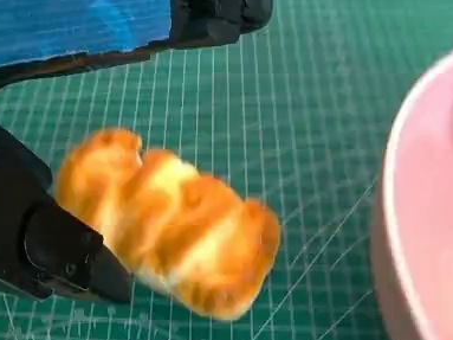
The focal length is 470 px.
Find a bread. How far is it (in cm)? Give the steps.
Pixel: (201, 244)
Edges: (62, 164), (264, 277)
Size in the image = √((264 - 62)² + (277 - 164)²) = 231 px
Real size ≈ 10.4 cm
Depth = focal length · real size / size in the image = 470 · 10.4 / 231 = 21.2 cm
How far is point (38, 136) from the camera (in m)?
0.280
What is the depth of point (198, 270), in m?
0.191
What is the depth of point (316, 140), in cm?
27.2
